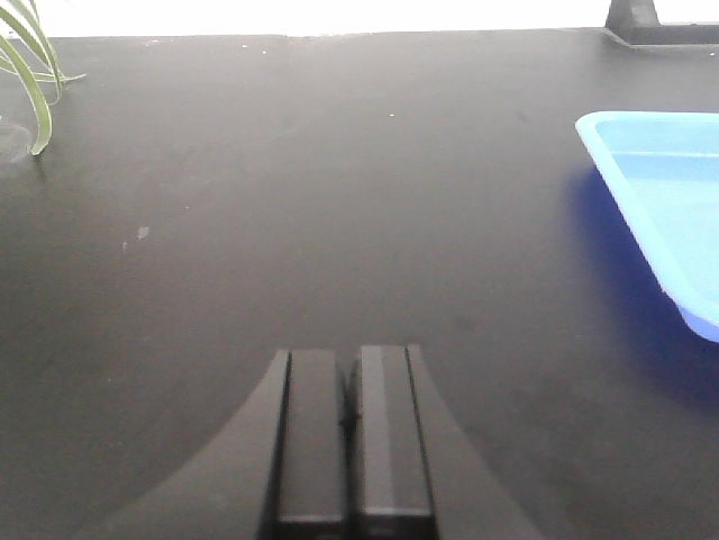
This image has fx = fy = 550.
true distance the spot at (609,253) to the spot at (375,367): 0.30m
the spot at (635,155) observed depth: 0.46m
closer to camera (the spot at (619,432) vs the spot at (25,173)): the spot at (619,432)
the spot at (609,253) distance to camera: 0.36m
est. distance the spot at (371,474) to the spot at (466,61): 0.66m
